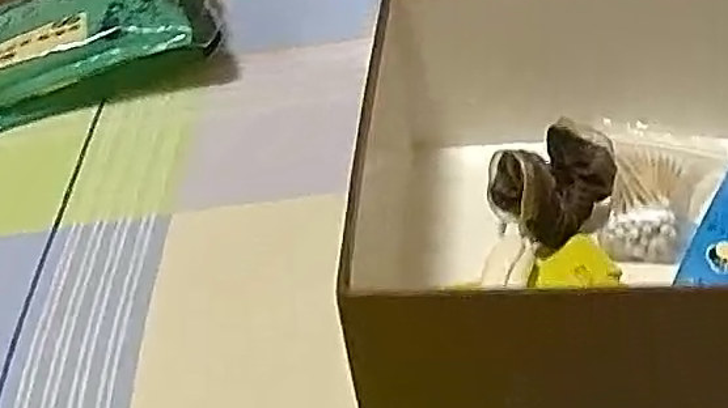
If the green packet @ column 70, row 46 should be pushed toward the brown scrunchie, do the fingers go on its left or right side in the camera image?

left

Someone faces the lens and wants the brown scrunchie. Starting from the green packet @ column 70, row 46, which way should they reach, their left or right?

left

